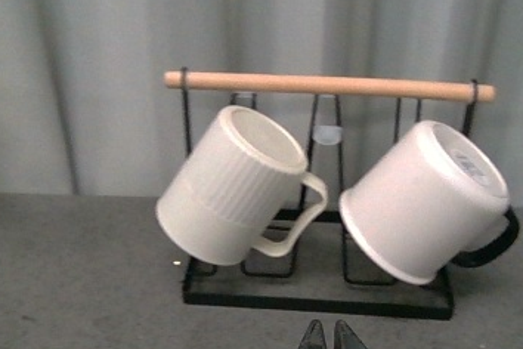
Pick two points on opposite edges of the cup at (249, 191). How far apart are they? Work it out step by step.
Actual span ≈ 12.2 cm
Opposite edges: (202, 261), (290, 134)
Span in the image = √((290 - 202)² + (261 - 134)²) = 155 px
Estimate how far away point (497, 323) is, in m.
0.481
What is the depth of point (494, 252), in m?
0.458
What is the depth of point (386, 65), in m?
0.597
